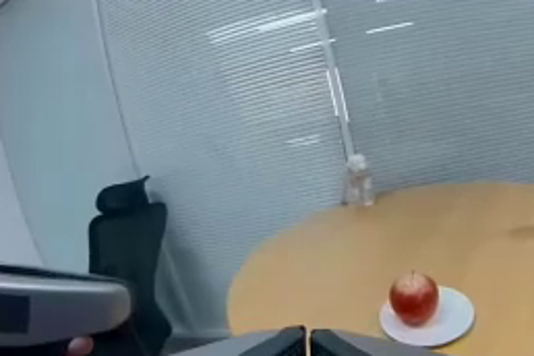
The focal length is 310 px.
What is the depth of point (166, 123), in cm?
136.0
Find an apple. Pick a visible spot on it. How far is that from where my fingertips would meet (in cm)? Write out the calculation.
Where the fingertips would meet: pixel (290, 319), depth ≈ 10.7 cm
Apple: pixel (417, 299), depth ≈ 42.3 cm
Forward = object depth - fingertip depth = 42.3 - 10.7 = 31.6 cm
Right of the fingertips ≈ 16.2 cm
Down from the fingertips ≈ 13.1 cm
Straight-line distance = √(forward² + right² + down²) = √(31.6² + 16.2² + 13.1²) = 37.8 cm
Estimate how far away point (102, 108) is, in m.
1.386
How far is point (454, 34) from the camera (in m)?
1.141
